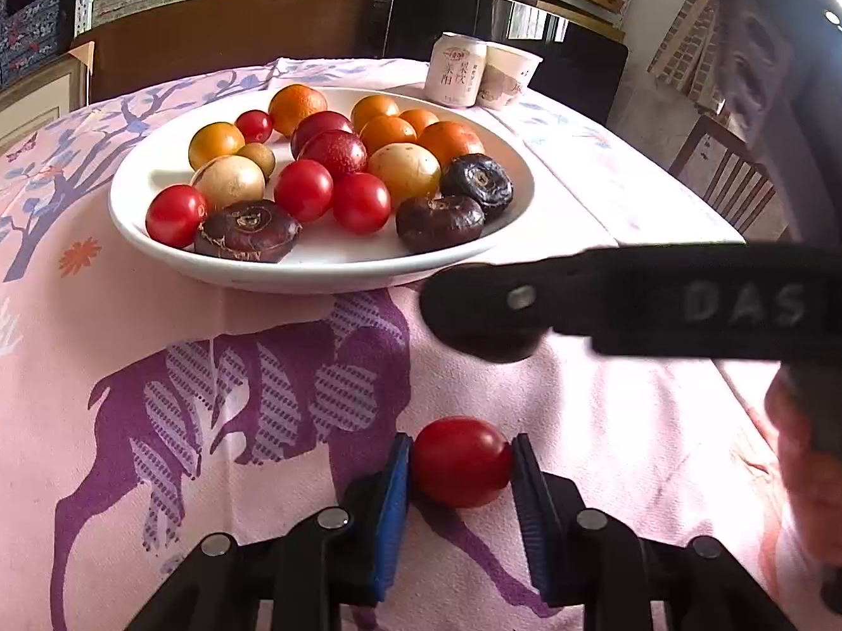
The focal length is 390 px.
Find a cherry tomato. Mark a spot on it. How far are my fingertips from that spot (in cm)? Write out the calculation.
Where the fingertips would meet: at (459, 452), depth: about 13.1 cm
Cherry tomato: at (460, 470), depth: about 10.9 cm
Forward = object depth - fingertip depth = 10.9 - 13.1 = -2.2 cm
Right of the fingertips: about 0.0 cm
Down from the fingertips: about 0.0 cm
Distance = sqrt(forward^2 + right^2 + down^2) = sqrt((-2.2)^2 + 0.0^2 + 0.0^2) = 2.2 cm
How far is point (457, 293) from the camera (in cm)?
12.2
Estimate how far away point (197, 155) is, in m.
0.165
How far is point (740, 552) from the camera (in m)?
0.122
